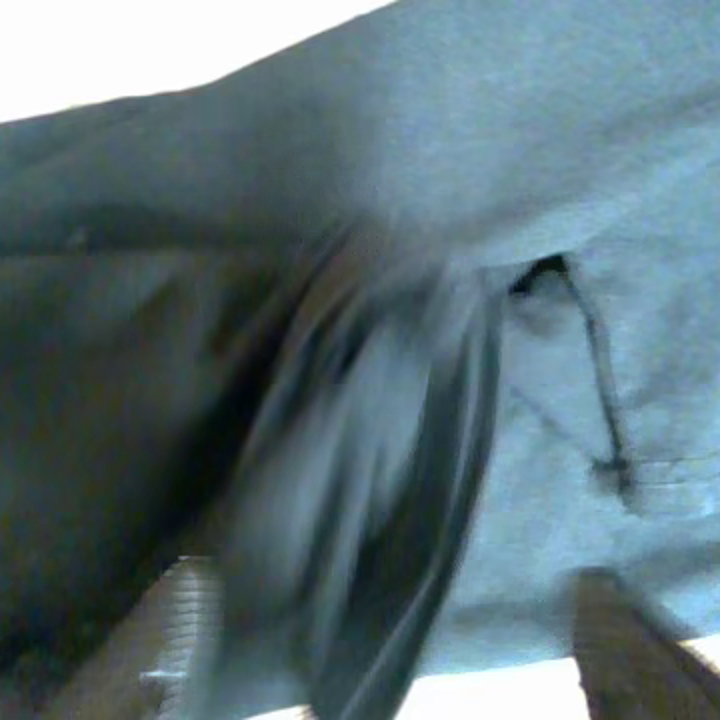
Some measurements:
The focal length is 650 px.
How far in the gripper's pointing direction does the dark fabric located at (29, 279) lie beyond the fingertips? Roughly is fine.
around 9 centimetres
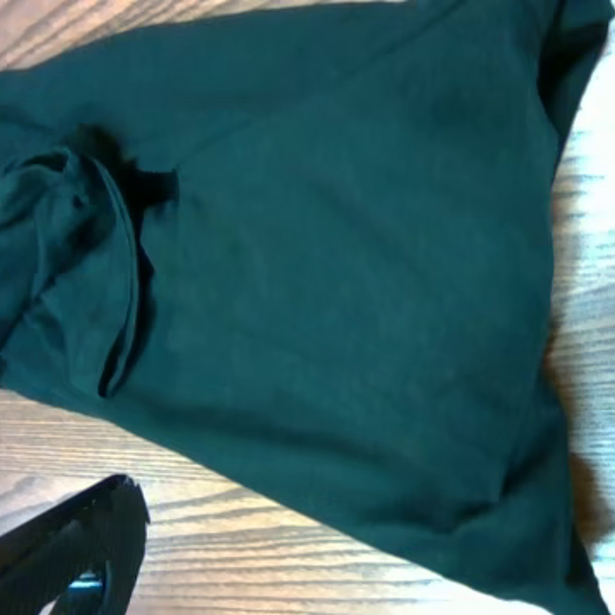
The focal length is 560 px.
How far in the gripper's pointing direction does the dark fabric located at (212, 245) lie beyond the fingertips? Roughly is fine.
around 19 centimetres
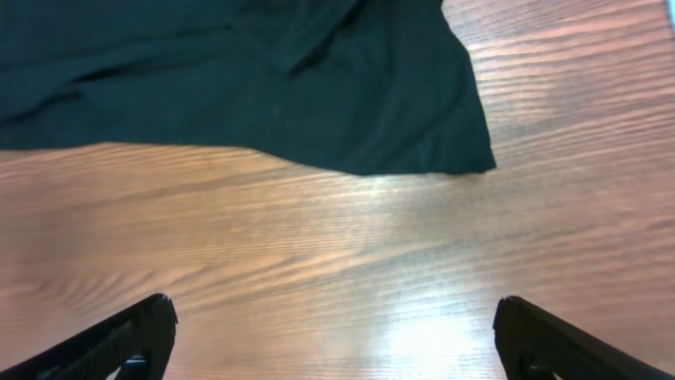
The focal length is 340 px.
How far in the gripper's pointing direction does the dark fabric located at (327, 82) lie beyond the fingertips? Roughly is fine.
around 24 centimetres
